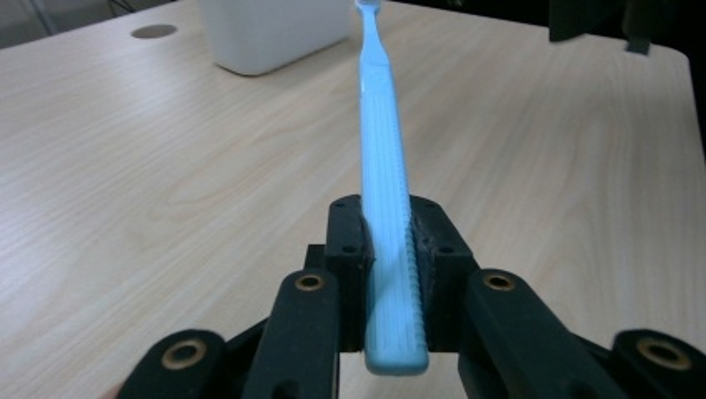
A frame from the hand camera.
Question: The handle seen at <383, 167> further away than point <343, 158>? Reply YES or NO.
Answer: NO.

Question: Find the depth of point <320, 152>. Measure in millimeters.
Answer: 239 mm.

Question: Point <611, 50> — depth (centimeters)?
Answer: 36.8 cm.

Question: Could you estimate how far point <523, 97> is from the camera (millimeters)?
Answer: 297 mm.

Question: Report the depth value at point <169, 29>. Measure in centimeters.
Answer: 41.9 cm.

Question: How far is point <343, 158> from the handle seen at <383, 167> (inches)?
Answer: 5.7 in.

